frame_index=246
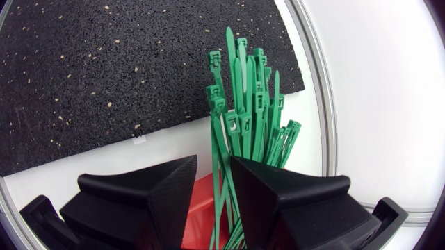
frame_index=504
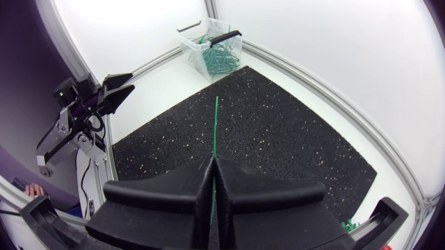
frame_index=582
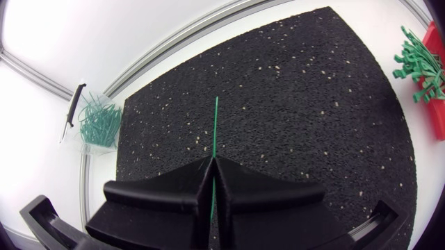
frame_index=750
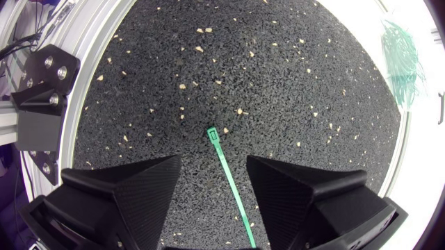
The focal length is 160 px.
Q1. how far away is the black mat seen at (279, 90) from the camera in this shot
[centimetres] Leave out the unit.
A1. 14.9

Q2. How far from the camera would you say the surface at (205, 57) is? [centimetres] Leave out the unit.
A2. 14.1

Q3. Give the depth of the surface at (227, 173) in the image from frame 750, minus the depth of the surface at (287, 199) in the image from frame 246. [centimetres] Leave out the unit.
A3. 11.1

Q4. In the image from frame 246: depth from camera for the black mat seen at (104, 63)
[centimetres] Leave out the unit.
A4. 13.1

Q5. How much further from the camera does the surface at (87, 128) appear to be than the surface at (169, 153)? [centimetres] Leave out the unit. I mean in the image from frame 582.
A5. 6.8

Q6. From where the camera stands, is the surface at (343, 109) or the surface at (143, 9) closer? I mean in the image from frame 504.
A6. surface at (343, 109)

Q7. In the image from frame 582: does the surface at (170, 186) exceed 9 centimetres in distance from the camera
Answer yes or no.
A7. No.

